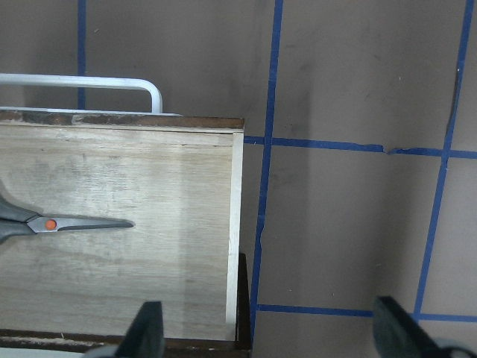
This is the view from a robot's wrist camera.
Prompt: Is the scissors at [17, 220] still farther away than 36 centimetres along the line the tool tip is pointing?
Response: No.

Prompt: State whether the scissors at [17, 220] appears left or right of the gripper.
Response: Left.

